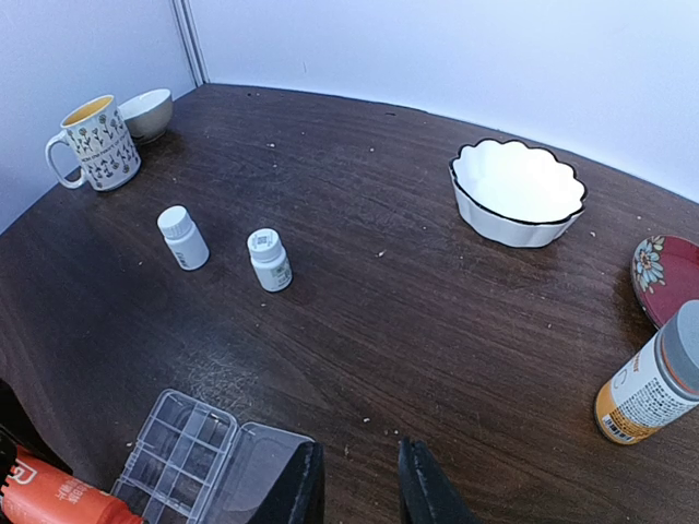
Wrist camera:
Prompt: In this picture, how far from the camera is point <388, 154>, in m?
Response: 0.447 m

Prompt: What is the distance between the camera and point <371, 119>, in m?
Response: 0.514 m

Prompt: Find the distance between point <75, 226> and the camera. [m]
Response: 0.408 m

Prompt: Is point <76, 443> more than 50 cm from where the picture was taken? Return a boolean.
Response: false

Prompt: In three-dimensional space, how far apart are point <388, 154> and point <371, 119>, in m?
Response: 0.101 m

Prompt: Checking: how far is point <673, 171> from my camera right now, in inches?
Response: 15.1 in

